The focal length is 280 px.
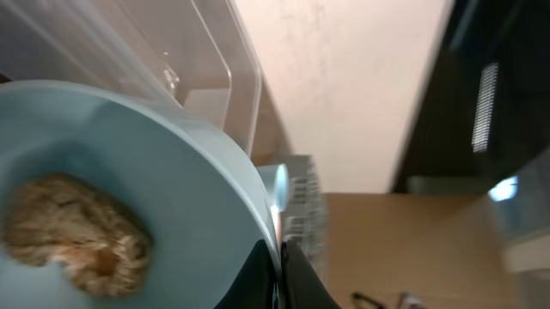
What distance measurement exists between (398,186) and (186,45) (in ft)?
3.70

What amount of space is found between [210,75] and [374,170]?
2.960 feet

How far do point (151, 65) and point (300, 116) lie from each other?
0.54 m

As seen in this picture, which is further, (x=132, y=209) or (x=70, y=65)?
(x=70, y=65)

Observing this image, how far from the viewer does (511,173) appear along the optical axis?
1.07 metres

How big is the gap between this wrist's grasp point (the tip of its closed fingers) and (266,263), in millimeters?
20

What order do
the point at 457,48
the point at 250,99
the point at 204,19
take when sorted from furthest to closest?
the point at 457,48
the point at 204,19
the point at 250,99

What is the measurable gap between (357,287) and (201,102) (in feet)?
3.55

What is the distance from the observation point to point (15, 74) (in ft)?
0.55

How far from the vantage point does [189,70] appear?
32.1 cm

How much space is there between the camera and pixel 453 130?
32.47 inches

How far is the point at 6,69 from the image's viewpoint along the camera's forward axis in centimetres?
16.4

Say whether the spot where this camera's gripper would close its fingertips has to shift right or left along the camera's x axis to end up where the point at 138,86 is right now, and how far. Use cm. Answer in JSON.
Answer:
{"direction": "left", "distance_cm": 13.2}

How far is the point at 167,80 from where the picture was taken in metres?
0.31

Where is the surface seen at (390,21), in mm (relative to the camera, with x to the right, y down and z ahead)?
(202, -240, 496)

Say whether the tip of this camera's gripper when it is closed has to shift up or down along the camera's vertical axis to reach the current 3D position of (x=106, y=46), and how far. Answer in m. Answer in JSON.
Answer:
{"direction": "up", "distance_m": 0.125}

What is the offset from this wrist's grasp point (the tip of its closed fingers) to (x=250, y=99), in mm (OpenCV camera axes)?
(-28, -94, 209)

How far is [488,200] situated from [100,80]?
1416mm

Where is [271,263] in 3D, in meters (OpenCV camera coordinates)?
(-0.002, 0.030, 0.078)

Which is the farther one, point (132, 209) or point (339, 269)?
point (339, 269)

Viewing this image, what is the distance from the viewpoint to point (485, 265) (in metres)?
1.06

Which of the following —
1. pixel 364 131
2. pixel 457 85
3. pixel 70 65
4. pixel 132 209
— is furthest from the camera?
pixel 364 131

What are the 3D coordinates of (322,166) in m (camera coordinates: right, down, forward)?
(0.175, 0.046, 1.082)

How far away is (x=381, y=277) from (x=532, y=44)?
36.20 inches

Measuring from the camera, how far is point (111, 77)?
0.24 m

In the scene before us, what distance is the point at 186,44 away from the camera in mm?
349

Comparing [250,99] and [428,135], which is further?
[428,135]
